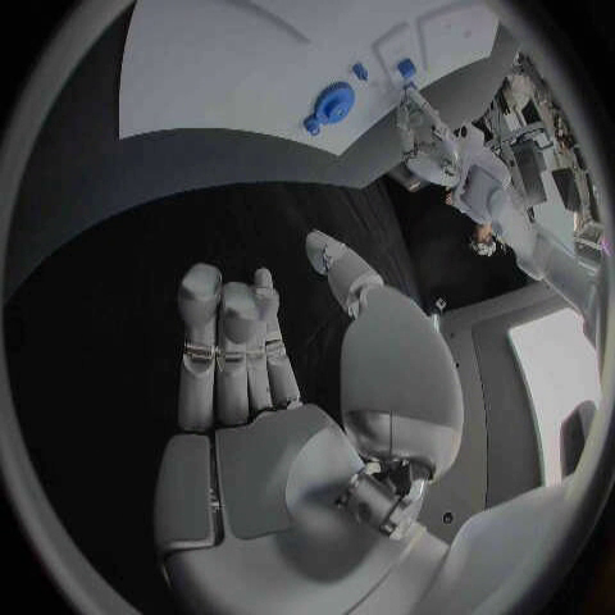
### How much distance separates the camera from the point at 395,135 in cm? Answer in JSON.
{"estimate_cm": 33.3}

### From where this photo was taken, how far away is the point at 185,144 in cm? Answer in JSON.
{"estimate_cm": 13.1}

### Tell me the distance between the camera and the point at 385,226. Give it in cm. Answer in JSON.
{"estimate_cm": 188.9}

### The point at 255,123 closer than the point at 332,165? Answer in JSON.
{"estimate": true}

### How far back from the lens is the point at 188,177 in cm? Answer in JSON.
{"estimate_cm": 17.8}

### Depth to the point at 237,142, please. Give it in cm. Answer in JSON.
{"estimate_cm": 17.8}

